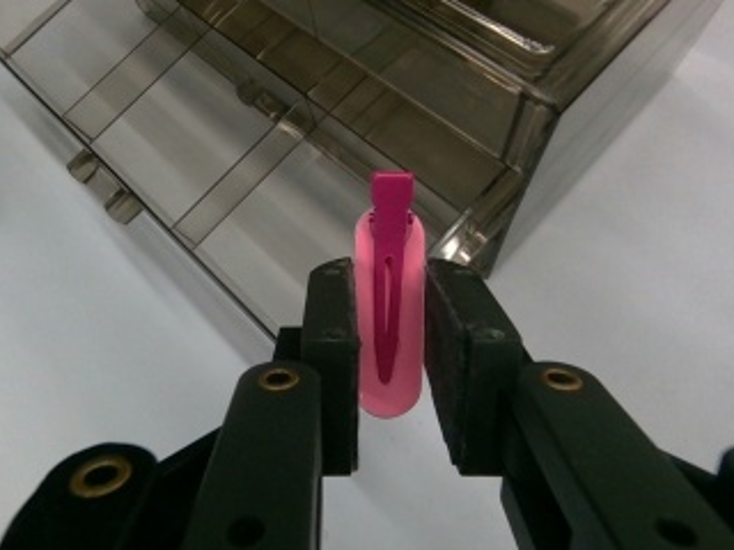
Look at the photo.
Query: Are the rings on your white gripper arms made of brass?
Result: They look brass-coloured, but my gripper arms are black.
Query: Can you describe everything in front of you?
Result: My two black gripper fingers are on either side of a pink hair clip. Behind it is a transparent, smoky-tinted plastic box with what looks like an open drawer. Everything is over a plain, pale surface.
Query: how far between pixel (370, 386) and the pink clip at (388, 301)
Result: 17 millimetres.
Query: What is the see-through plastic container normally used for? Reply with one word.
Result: Storage
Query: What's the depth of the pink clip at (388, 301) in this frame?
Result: 96 millimetres.
